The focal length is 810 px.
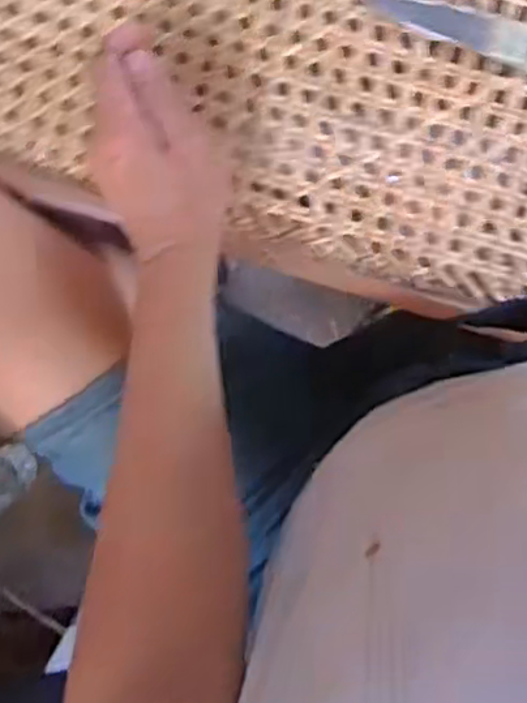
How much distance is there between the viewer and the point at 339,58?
47.0 cm

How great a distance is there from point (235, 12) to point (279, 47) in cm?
3.5

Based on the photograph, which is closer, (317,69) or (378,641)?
(378,641)

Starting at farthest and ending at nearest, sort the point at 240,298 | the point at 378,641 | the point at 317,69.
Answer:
the point at 240,298 → the point at 317,69 → the point at 378,641

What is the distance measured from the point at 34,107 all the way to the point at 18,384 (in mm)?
178

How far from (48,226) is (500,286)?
29.4 cm

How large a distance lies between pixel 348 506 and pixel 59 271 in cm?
25.8

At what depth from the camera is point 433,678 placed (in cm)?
29.8

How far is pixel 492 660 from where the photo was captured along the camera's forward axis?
290mm

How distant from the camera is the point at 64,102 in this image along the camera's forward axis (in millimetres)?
499

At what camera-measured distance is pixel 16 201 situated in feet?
1.732

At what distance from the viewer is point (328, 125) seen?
481 mm

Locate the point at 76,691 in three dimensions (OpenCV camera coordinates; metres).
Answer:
(-0.078, 0.137, 0.394)

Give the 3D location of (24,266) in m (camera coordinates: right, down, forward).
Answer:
(-0.156, -0.059, 0.542)

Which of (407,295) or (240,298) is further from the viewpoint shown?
(240,298)

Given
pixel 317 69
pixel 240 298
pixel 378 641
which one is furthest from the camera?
pixel 240 298

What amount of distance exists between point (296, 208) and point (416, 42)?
0.127 m

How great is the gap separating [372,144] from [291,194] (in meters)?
0.060

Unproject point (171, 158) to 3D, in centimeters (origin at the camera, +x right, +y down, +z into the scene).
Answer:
(-5.1, -10.7, 43.6)

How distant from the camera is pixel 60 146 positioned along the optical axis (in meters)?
0.511

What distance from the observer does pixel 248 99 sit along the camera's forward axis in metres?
0.485

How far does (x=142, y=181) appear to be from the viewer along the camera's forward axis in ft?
1.463
